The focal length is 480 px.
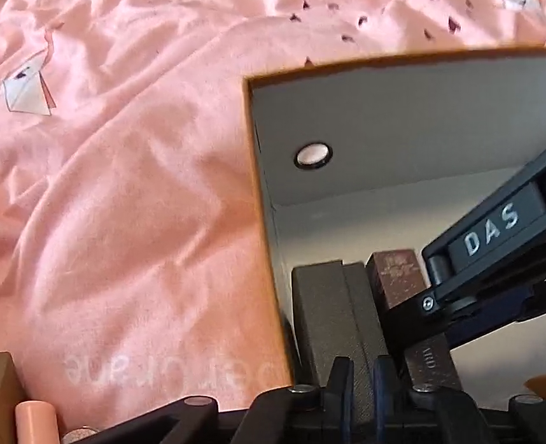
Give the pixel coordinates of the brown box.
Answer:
[398,275]

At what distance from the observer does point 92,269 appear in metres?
0.28

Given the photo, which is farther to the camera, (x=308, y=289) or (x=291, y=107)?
(x=291, y=107)

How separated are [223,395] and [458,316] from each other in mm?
140

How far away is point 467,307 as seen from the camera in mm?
148

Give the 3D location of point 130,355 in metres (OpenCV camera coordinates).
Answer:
(-0.084, 0.073, 0.255)

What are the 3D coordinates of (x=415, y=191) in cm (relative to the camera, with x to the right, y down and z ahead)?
(9.6, -2.1, 31.1)

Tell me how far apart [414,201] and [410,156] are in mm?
32

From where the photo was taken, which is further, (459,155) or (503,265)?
(459,155)

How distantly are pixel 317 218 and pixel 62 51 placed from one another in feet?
1.03

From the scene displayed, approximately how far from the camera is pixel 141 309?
10.58 inches

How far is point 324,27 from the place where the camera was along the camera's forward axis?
1.207ft

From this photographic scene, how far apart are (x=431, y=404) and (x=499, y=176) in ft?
0.86

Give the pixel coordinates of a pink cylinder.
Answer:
[38,429]

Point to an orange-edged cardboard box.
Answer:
(264, 185)

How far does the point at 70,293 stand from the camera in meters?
0.28

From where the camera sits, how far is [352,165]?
11.50 inches

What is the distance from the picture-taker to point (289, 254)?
29.6 centimetres

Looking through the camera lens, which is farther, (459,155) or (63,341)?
(459,155)

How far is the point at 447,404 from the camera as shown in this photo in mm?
88

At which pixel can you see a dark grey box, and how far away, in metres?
[328, 320], 0.190 metres
